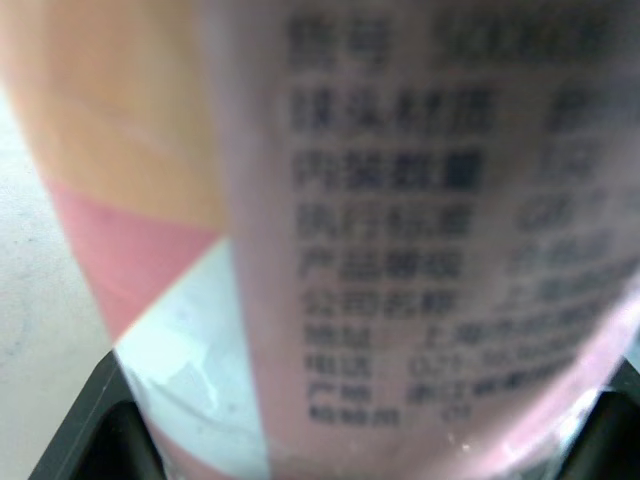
Q1. In this photo, does the spot at pixel 141,169 lie less than 0.03 m from the point the shot was taken from?
A. Yes
B. No
A1. B.

Q2. In this photo, does the spot at pixel 101,176 lie less than 0.1 m from the point the shot was taken from?
A. Yes
B. No
A2. A.

Q3. In this photo, does the spot at pixel 393,310 lie less than 0.07 m from the point the shot was taken from?
A. No
B. Yes
A3. B.

Q4. In this photo, does the spot at pixel 572,177 lie less than 0.03 m from the point the shot was taken from?
A. No
B. Yes
A4. A.

